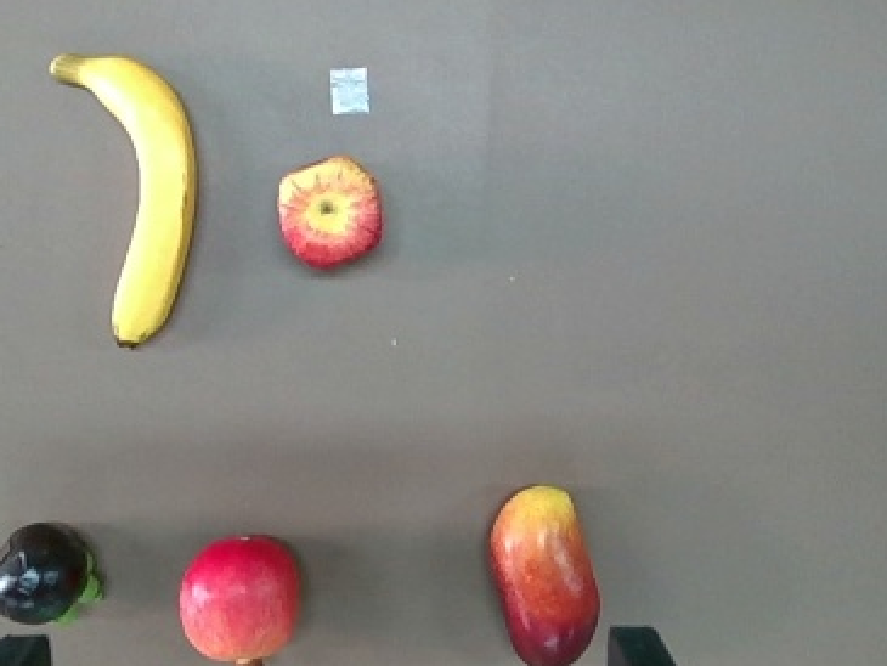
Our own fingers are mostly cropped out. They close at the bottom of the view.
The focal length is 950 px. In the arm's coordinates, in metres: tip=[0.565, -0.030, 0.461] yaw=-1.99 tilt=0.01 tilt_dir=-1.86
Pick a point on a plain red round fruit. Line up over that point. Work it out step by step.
Plain red round fruit: pixel (239, 596)
Where the gripper would land: (375, 329)
Gap right in the image ≈ -0.087 m
Gap up in the image ≈ -0.156 m
Image right, in the arm's axes = (cos(yaw), sin(yaw)) = (cos(-1.99), sin(-1.99)) = (-0.407, -0.913)
Image up, in the arm's axes = (-sin(yaw), cos(yaw)) = (0.913, -0.407)
Move = gap right × image right + gap up × image up = -0.087 × (-0.407, -0.913) + (-0.156) × (0.913, -0.407) = (-0.107, 0.143) m
Target = tip + move = (0.565, -0.030) + (-0.107, 0.143) = (0.458, 0.113) m
Length of the move = √((-0.107)² + 0.143²) = 0.179 m
Lined up before the move (within 0.02 m)? 0.179 ≥ 0.02, so no
